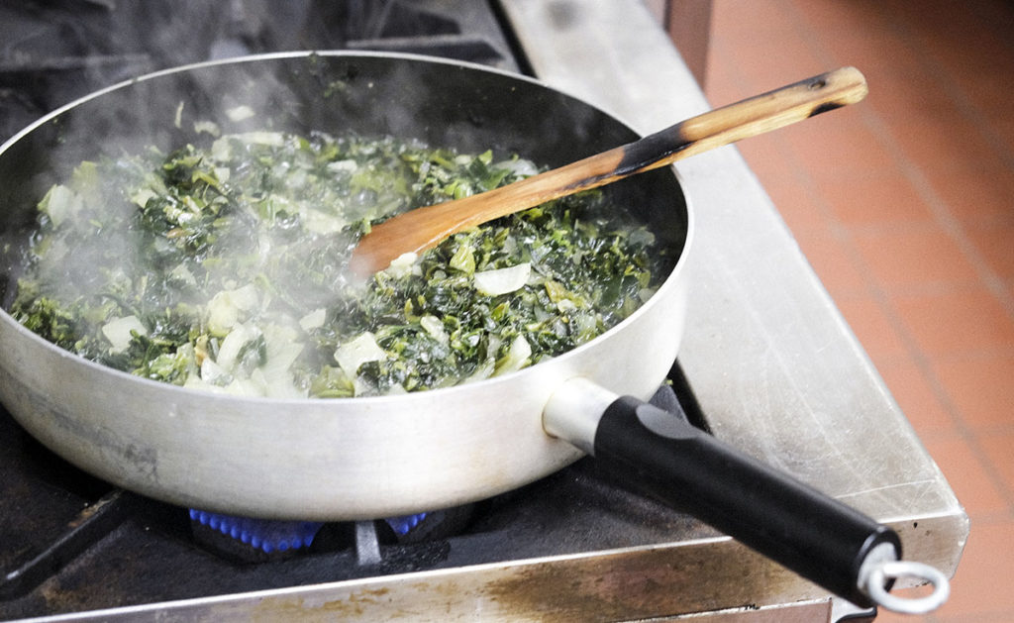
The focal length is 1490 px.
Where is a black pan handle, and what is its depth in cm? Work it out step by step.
Location: (738, 495)
Endpoints: (553, 398), (942, 601)
Apparent size = √((942 - 553)² + (601 - 398)²) = 439 px
True size ≈ 14.4 cm
Distance from the camera = focal length × true size / apparent size = 1490 × 14.4 / 439 = 48.9 cm
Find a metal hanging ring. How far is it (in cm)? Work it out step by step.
Location: (911, 572)
Endpoints: (866, 581), (949, 590)
Apparent size = √((949 - 866)² + (590 - 581)²) = 83 px
True size ≈ 2.6 cm
Distance from the camera = focal length × true size / apparent size = 1490 × 2.6 / 83 = 46.7 cm
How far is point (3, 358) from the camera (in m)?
0.549
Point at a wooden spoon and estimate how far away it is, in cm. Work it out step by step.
Location: (609, 164)
Endpoints: (350, 261), (864, 79)
Apparent size = √((864 - 350)² + (261 - 79)²) = 545 px
True size ≈ 22.7 cm
Distance from the camera = focal length × true size / apparent size = 1490 × 22.7 / 545 = 62.1 cm
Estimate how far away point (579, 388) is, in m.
0.529
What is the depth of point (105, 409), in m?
0.523
